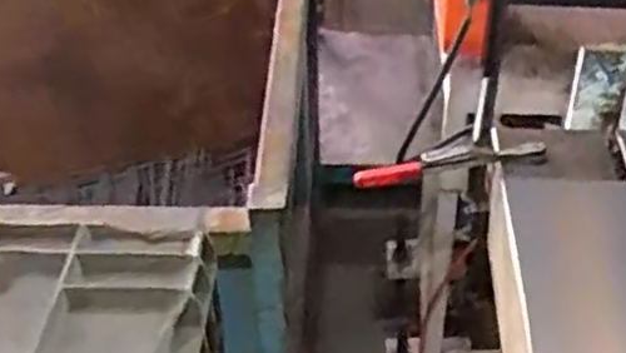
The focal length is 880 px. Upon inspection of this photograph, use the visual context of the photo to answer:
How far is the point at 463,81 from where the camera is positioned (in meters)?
1.469

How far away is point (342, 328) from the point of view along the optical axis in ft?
7.852

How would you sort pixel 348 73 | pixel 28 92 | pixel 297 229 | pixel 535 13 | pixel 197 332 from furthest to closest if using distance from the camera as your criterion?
pixel 348 73 > pixel 28 92 > pixel 535 13 > pixel 297 229 > pixel 197 332

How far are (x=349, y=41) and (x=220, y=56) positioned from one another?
2.318 feet

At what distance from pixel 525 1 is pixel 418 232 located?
783 mm

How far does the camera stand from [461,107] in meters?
1.493

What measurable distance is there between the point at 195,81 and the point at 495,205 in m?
1.103

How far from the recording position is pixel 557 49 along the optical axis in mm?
1479

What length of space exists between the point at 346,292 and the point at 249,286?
1132mm

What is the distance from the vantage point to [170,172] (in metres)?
2.184

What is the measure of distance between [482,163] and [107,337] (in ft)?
2.327

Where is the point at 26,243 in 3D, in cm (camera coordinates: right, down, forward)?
(-17.8, 4.2, 58.6)

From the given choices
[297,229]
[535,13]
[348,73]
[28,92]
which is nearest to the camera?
[297,229]

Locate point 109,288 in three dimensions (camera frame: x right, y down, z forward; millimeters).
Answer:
(-123, 69, 567)

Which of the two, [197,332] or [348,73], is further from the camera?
[348,73]

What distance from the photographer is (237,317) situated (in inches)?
49.77

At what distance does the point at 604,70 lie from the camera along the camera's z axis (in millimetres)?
1193

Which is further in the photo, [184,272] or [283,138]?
[283,138]

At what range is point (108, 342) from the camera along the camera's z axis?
550 mm

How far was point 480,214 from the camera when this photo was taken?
122.4cm

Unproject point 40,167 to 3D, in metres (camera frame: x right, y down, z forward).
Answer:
(-0.610, -0.022, 2.109)

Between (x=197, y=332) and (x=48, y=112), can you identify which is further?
(x=48, y=112)

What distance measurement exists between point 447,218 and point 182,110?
825mm
